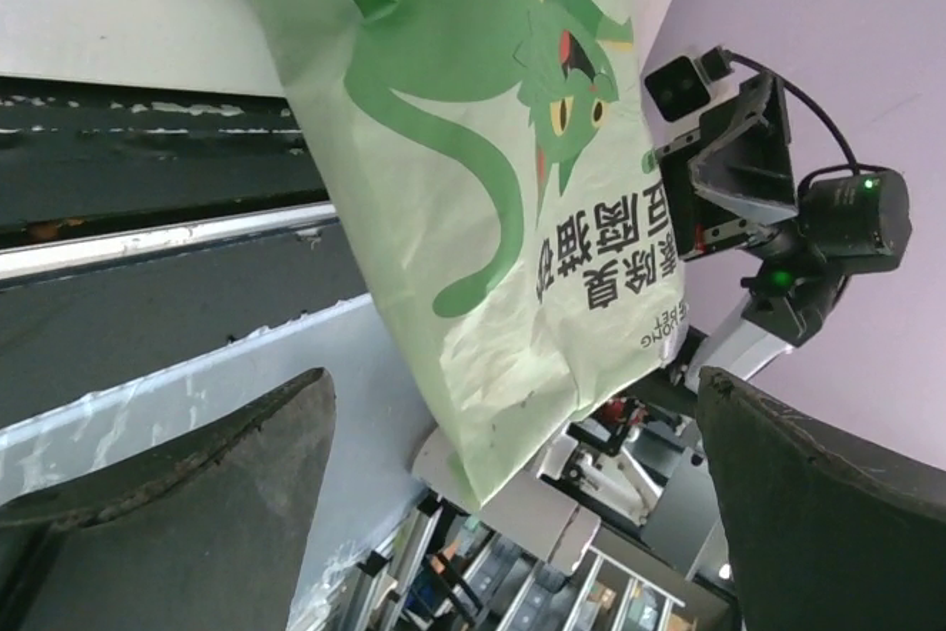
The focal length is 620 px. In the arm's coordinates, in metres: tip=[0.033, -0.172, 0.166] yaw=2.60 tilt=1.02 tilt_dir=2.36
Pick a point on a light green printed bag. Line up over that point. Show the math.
Light green printed bag: pixel (457, 66)
Where the gripper would land: (72, 126)
Gap right in the image ~ 0.086 m
Gap up in the image ~ -0.001 m
Image right, in the arm's axes = (cos(yaw), sin(yaw)) = (cos(2.60), sin(2.60)) = (-0.857, 0.516)
Image up, in the arm's axes = (-sin(yaw), cos(yaw)) = (-0.516, -0.857)
Move = gap right * image right + gap up * image up = 0.086 * (-0.857, 0.516) + (-0.001) * (-0.516, -0.857) = (-0.073, 0.045) m
New position = tip + move = (0.033, -0.172) + (-0.073, 0.045) = (-0.040, -0.127) m
Distance to move = sqrt((-0.073)**2 + 0.045**2) = 0.086 m
Lined up before the move (within 0.02 m)? 0.086 >= 0.02, so no
